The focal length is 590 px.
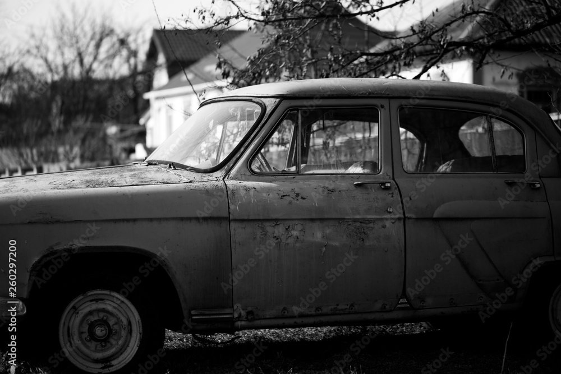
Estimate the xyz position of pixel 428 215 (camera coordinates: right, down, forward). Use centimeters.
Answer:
(99, 19, 394)

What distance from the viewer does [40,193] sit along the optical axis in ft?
11.4

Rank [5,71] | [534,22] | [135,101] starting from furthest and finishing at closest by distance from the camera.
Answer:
[135,101]
[5,71]
[534,22]

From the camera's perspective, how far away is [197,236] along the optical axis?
3580 millimetres

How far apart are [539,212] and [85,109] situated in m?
33.3

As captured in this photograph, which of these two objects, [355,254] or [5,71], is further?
[5,71]

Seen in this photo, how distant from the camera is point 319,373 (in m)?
3.94

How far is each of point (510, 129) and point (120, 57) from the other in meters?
34.7

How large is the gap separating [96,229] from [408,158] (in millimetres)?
2600

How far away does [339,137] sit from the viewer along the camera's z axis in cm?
566

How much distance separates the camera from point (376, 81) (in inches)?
165

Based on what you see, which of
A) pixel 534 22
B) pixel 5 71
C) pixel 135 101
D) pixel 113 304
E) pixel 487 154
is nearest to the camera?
pixel 113 304

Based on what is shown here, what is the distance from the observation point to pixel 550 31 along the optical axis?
362 inches

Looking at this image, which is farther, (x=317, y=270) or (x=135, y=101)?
(x=135, y=101)

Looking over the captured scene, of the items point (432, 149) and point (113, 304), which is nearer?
point (113, 304)

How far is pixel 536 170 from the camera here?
4.29 m

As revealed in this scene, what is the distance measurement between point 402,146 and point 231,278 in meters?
2.20

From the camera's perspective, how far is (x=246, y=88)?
14.4 feet

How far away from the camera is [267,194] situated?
3.75 metres

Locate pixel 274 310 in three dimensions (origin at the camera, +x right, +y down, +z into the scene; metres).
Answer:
(-0.04, 0.78, 3.71)

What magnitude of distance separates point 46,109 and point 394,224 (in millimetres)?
27242

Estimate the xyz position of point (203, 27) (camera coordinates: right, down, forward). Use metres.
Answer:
(-0.94, -1.93, 7.20)

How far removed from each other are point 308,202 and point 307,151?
24.6 inches
